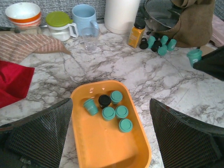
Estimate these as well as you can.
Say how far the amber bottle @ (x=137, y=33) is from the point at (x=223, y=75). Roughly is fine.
Best guess: 12 in.
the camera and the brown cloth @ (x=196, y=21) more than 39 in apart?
no
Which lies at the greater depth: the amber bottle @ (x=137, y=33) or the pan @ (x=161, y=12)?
The pan is the farther one.
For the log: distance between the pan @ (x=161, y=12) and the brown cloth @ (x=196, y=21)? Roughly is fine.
8 in or so.
